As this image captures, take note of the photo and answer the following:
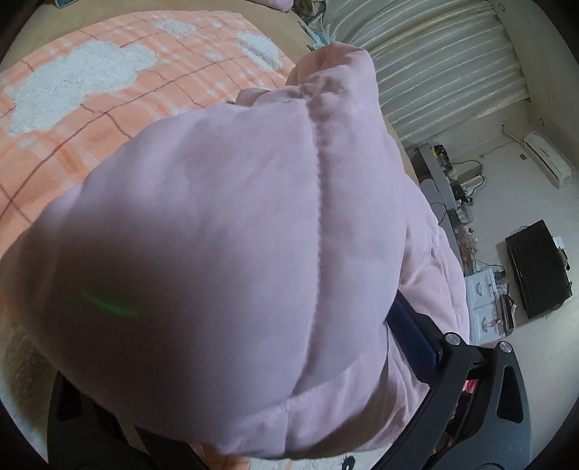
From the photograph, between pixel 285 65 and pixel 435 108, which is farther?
pixel 435 108

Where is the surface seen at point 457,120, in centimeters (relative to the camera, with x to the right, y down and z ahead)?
(205.7, -134.5, 188.0)

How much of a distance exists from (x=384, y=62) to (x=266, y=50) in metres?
2.297

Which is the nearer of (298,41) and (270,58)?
(270,58)

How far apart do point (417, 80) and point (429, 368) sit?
9.067 ft

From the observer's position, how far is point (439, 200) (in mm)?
1766

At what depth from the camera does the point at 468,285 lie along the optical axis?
1.209 meters

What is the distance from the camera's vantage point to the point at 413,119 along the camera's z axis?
2112mm

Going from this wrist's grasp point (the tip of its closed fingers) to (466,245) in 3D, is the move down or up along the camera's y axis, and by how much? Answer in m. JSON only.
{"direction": "down", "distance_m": 0.103}

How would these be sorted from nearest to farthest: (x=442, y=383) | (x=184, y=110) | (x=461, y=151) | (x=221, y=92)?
1. (x=442, y=383)
2. (x=184, y=110)
3. (x=221, y=92)
4. (x=461, y=151)

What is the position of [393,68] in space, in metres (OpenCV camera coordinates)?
(1.133, -1.752, 1.736)

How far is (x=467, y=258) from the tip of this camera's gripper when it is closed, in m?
1.922

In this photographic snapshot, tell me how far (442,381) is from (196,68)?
0.294m

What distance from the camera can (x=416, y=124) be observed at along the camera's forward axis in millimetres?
2152

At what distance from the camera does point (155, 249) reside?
4.9 centimetres

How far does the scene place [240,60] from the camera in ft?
0.788

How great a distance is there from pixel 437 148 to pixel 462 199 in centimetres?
83.4

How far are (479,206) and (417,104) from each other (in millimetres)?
1342

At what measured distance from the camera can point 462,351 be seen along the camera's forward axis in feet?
0.171

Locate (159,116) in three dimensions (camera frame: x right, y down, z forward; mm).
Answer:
(-98, -86, 132)

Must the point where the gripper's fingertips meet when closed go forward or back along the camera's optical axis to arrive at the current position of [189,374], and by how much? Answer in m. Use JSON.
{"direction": "back", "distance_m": 0.085}

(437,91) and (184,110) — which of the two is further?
(437,91)

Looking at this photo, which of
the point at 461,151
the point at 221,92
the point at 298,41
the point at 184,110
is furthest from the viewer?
the point at 461,151

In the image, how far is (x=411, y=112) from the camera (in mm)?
2057

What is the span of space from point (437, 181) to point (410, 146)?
0.737 m

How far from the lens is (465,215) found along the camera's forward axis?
176.5 cm

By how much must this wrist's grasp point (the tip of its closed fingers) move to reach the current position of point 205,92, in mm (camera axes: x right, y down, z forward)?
(-81, -170, 45)
